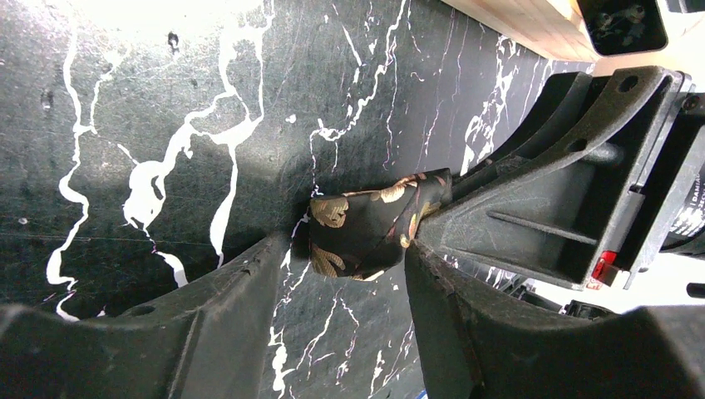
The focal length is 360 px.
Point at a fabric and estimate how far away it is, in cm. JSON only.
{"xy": [366, 220], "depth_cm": 14.5}
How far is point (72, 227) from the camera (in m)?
0.095
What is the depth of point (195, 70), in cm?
10.6
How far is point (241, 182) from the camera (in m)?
0.130
